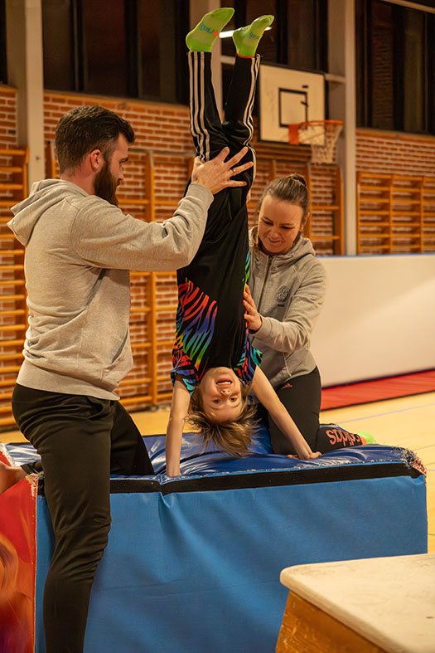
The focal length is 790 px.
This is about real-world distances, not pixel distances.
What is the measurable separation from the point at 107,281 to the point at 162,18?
585cm

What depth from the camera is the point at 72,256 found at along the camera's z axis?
199 cm

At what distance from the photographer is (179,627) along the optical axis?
88.0 inches

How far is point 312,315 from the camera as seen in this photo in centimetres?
292

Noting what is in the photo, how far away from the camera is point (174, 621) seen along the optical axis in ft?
7.31

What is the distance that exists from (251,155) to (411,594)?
5.15ft

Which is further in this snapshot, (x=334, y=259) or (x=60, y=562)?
(x=334, y=259)

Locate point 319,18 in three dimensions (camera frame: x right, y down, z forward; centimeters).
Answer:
(110, -332, 858)

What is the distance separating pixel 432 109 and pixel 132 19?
445cm

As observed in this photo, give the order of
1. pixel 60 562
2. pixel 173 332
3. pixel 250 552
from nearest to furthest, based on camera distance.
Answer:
pixel 60 562, pixel 250 552, pixel 173 332

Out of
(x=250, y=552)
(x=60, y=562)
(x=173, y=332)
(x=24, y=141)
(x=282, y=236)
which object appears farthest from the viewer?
(x=173, y=332)

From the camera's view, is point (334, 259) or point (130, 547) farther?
point (334, 259)

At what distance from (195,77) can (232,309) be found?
72 centimetres

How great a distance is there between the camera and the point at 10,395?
19.6 ft

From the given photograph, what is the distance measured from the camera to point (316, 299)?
2967 mm

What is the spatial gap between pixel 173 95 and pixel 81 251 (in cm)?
574

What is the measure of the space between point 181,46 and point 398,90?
3271mm

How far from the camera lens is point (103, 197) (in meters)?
2.10

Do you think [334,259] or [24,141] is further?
[334,259]

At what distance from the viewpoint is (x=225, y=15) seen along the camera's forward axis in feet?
7.39

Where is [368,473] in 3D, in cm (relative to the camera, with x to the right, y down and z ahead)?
(46, 45, 244)

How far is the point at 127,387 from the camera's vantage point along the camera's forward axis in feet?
22.7

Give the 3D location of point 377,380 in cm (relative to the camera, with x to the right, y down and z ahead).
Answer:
(165, 55, 818)
